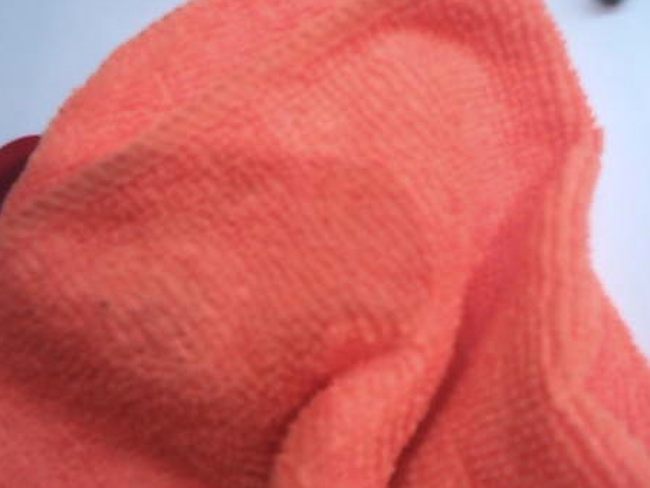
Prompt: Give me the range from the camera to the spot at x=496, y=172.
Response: Around 4.5 inches.

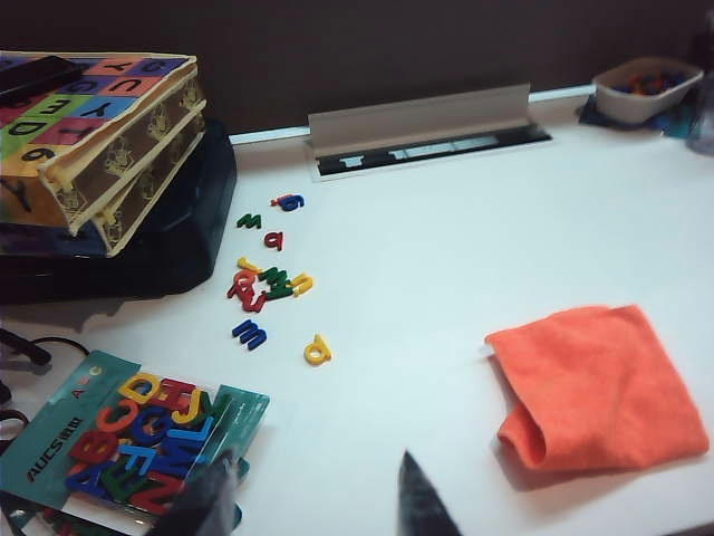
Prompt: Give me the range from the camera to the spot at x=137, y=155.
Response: Around 19.8 inches.

